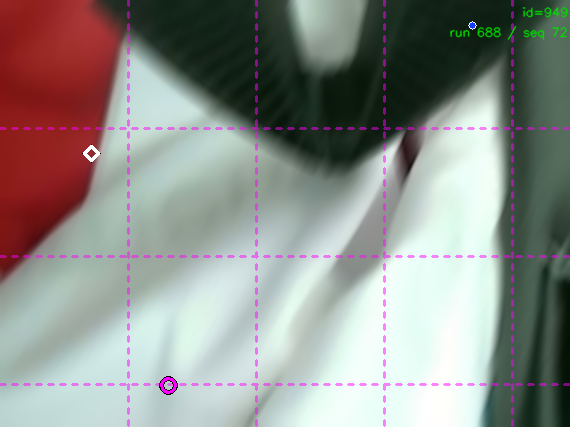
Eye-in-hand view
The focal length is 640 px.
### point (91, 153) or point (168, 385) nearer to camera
point (168, 385)

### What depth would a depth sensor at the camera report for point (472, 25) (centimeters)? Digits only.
9.3

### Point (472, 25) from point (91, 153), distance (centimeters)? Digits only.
9.1

